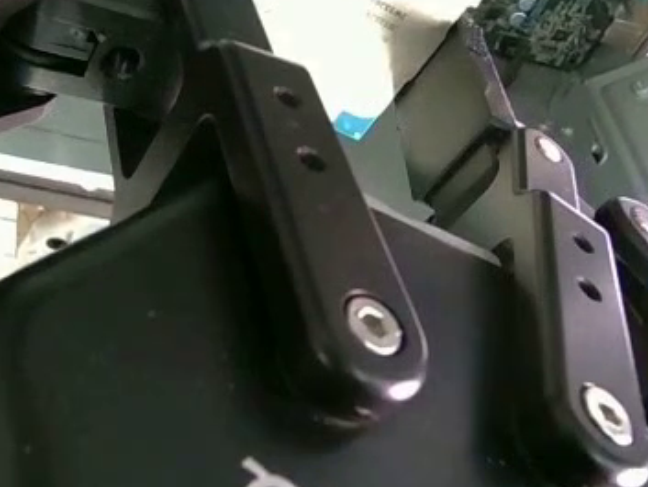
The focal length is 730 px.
What's the distance to the spot at column 54, row 26 from the camera position, in inches? Roughly is fine. Answer in JSON. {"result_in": 4}
What distance separates the spot at column 524, row 203 from the camera, in inches? Roughly is fine. Answer in JSON. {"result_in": 4}
What's the front-to-back distance from the spot at column 279, row 258 to the spot at column 592, row 45, relative to the camera, in inches? Roughly is fine. Answer in JSON. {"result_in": 12}
